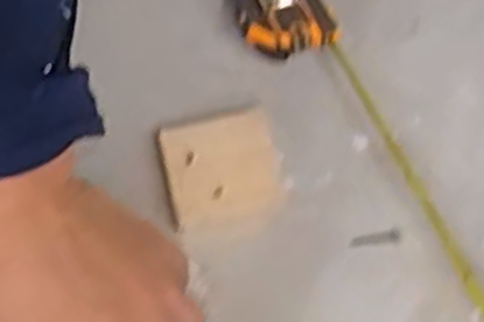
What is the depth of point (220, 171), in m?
0.567
